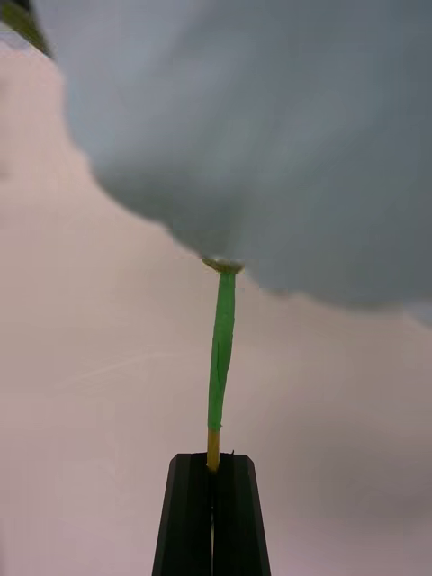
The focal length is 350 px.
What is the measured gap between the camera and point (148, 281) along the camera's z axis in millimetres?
266

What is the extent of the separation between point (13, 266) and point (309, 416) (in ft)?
0.840

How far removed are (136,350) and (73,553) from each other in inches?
7.55

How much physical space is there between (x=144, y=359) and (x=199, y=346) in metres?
0.044

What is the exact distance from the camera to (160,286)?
10.48 inches

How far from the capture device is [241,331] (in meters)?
0.266

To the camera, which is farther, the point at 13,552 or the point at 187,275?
the point at 13,552

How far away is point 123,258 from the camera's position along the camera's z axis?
26.6 centimetres

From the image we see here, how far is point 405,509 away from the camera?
27.4 cm

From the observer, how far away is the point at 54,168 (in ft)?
0.857

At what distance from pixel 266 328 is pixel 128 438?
14.3 centimetres

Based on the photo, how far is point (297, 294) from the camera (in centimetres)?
25.9

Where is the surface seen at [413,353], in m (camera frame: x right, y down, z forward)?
(0.148, 0.048, 0.259)

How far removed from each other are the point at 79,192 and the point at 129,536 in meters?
0.285

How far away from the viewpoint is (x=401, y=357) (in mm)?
260

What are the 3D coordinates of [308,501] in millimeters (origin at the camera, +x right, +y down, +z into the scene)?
(75, 171, 279)

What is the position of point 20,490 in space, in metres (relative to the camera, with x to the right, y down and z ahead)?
(-0.164, 0.171, 0.296)

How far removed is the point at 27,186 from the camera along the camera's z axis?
0.867 feet

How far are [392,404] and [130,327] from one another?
20.8 centimetres

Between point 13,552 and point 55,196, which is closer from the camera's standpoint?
point 55,196
